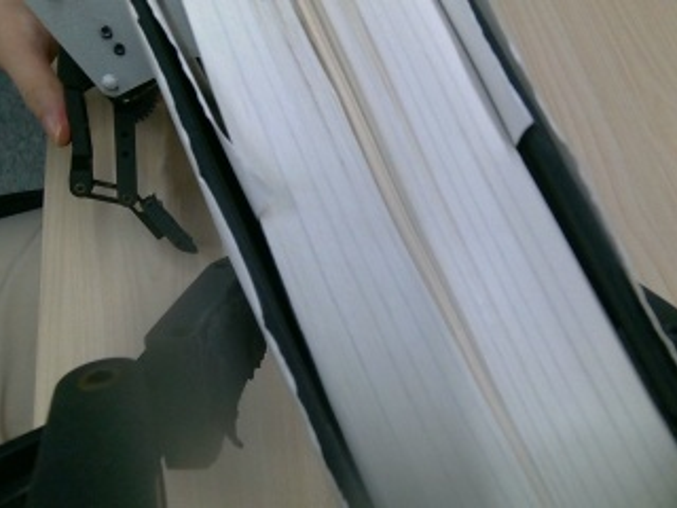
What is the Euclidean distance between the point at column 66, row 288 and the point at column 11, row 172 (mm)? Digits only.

1048

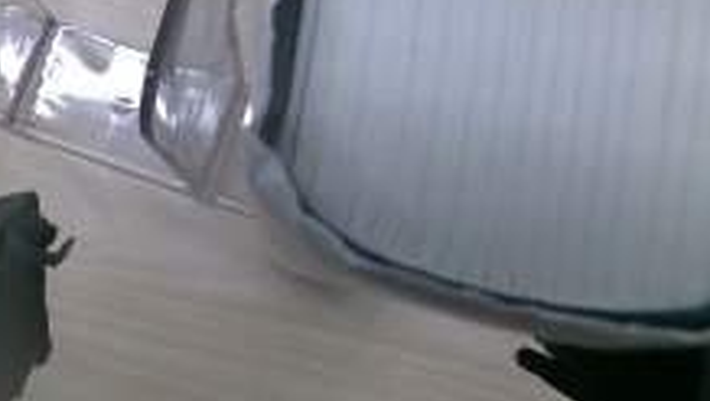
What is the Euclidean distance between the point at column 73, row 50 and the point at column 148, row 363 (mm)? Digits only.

125

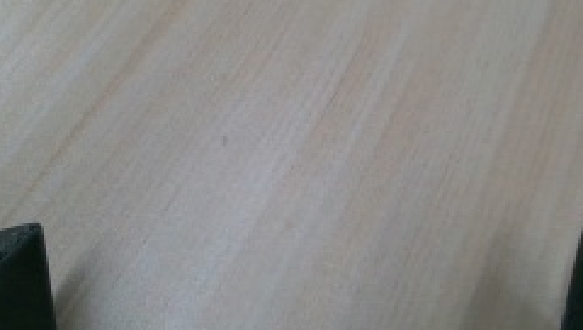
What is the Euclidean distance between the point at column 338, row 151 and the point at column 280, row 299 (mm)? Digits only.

37

